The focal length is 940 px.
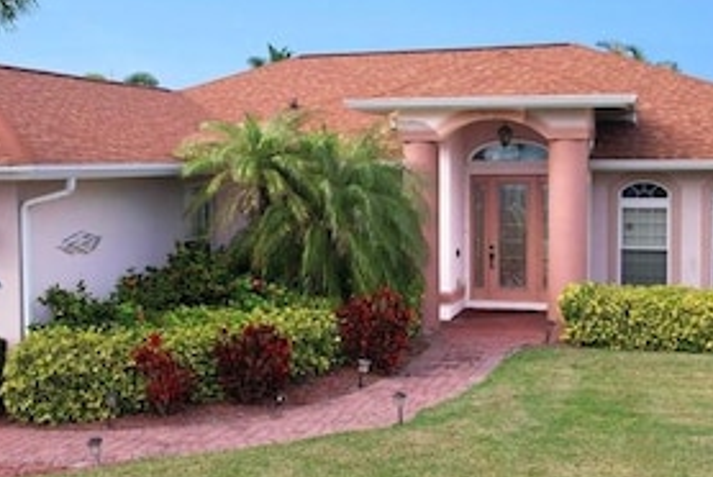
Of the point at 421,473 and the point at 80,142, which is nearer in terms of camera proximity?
the point at 421,473

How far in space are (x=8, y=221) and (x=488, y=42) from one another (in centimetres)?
1308

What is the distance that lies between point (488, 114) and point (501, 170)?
2.33 metres

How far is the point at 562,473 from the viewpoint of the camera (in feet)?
27.1

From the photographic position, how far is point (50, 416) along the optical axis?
10251 millimetres

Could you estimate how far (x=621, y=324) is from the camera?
1427 cm

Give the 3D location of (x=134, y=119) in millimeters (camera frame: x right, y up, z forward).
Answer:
(-3894, 2088, 16057)

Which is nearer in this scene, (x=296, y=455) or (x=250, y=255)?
(x=296, y=455)

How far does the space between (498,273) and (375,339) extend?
5.77 meters

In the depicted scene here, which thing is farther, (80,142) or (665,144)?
(665,144)

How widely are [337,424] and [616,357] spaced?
495cm

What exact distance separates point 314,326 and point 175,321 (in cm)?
179

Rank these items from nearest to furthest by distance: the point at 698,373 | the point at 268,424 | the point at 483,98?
1. the point at 268,424
2. the point at 698,373
3. the point at 483,98

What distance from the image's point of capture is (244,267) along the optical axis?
565 inches

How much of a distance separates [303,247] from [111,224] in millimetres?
2831

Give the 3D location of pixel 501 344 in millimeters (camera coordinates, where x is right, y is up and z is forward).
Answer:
(2170, -1612, 14673)

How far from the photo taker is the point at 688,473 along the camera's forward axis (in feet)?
27.3

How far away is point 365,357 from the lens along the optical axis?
12.8 meters

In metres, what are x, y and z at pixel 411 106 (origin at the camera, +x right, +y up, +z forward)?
(0.85, 2.12, 15.07)

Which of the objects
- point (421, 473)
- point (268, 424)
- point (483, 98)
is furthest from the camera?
point (483, 98)

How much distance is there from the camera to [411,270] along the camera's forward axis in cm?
1459

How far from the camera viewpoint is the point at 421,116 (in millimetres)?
15387

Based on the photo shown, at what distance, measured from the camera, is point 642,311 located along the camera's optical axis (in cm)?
1422
